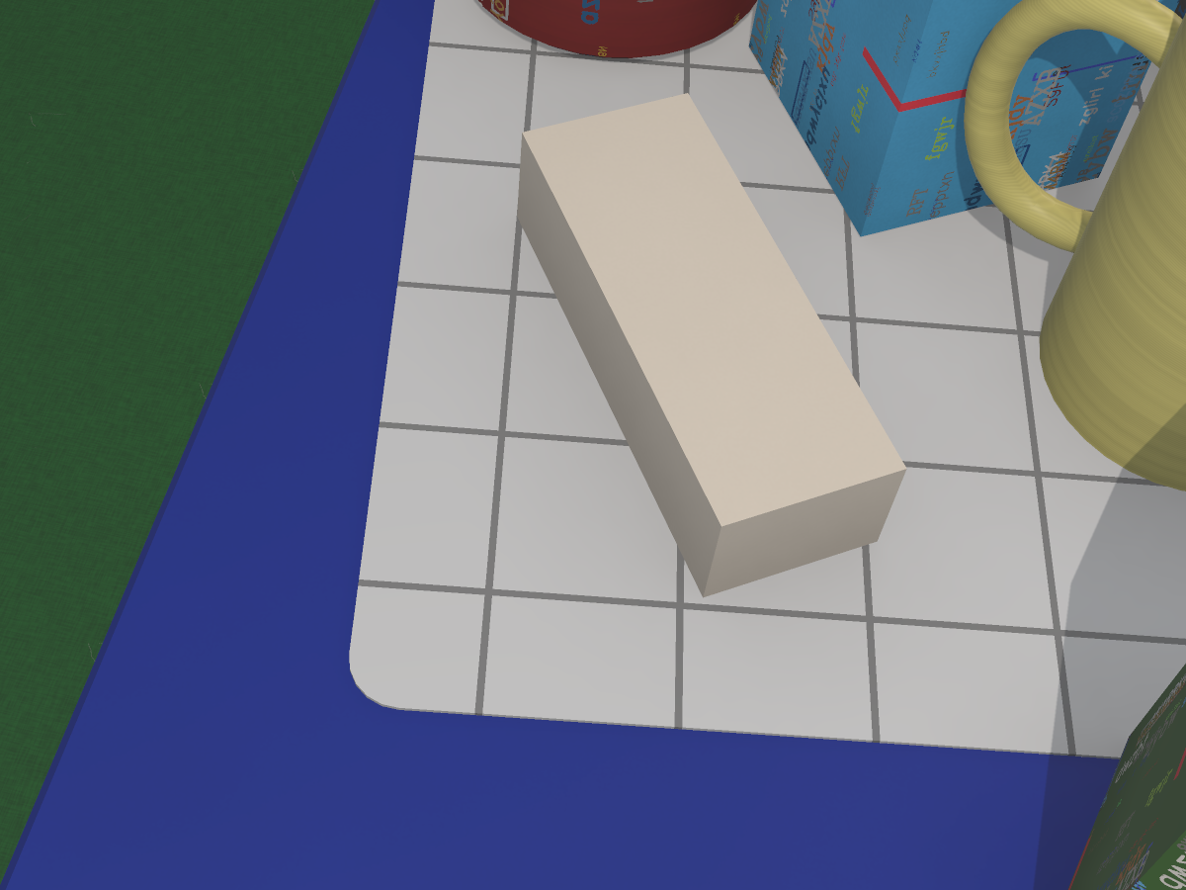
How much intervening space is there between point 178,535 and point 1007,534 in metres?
0.177

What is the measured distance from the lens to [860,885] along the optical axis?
336 millimetres

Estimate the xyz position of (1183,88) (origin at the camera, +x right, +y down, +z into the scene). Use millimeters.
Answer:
(111, -67, 331)

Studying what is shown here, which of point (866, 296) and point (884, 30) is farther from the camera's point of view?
point (866, 296)

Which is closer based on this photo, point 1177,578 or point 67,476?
point 1177,578

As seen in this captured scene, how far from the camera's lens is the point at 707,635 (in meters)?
0.362

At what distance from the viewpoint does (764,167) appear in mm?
437

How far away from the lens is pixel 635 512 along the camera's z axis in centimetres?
37.8

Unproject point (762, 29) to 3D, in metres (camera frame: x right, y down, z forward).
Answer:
(0.043, -0.106, 0.449)

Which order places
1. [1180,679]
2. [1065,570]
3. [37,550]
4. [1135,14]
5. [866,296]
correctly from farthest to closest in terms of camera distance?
[37,550] → [866,296] → [1065,570] → [1135,14] → [1180,679]

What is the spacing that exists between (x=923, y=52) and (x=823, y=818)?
163mm

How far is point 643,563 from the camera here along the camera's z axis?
1.217ft

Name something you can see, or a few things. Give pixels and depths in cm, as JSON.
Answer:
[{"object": "block", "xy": [704, 344], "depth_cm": 36.8}]

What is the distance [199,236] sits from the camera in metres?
1.397

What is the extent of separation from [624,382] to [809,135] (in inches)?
3.93

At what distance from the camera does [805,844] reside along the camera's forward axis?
33.9 cm

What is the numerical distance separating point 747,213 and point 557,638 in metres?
0.105

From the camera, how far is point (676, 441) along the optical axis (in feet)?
1.166
